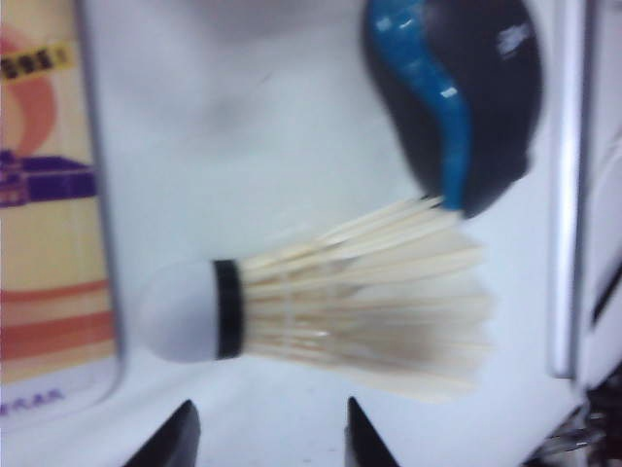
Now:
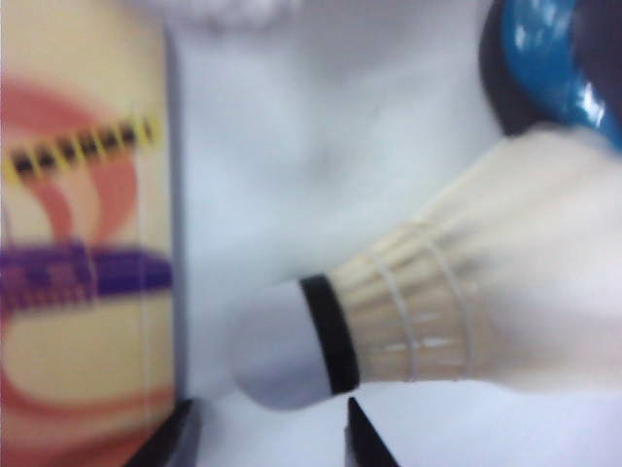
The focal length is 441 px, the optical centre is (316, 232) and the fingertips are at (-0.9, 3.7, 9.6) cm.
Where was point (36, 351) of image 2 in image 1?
out of view
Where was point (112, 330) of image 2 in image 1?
[42, 231]
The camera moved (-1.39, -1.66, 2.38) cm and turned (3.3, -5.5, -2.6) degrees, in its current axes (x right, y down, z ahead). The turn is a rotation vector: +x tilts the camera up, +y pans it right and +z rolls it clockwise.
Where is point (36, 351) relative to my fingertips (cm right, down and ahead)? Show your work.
In image 1: out of view, so can't triangulate
Estimated depth ≈ 8.3 cm
Right of the camera = (x - centre x) × depth / focal length = (36 - 316) × 8.3 / 441 = -5.3 cm
Down from the camera = (y - centre y) × depth / focal length = (351 - 232) × 8.3 / 441 = 2.2 cm
From the fingertips = (right, down, depth) - fingertips = (-5.3, 2.2, 8.3) - (-0.9, 3.7, 9.6) = (-4.4, -1.5, -1.3) cm
Between the fingers? no
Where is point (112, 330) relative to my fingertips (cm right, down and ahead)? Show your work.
In image 1: (42, 231)
Lens distortion: small
Without the rotation = (42, 231) rotated by (-3.3, 5.5, 2.6) degrees = (97, 245)
Parallax in y = 245 - 330 = -85 px
Pixels from centre = 245 - 232 = 13 px
Depth = (focal length × move down - pixels from centre × move ahead) / parallax = (441 × (-1.66) - 13 × 2.38) / (-85) = (-732.06 - 30.94) / (-85) = -763 / (-85) = 9.0 cm
Right of the camera = (x - centre x) × depth / focal length = (112 - 316) × 9.0 / 441 = -4.2 cm
Down from the camera = (y - centre y) × depth / focal length = (330 - 232) × 9.0 / 441 = 2.0 cm
From the fingertips = (right, down, depth) - fingertips = (-4.2, 2.0, 9.0) - (-0.9, 3.7, 9.6) = (-3.3, -1.7, -0.6) cm
Between the fingers? maybe
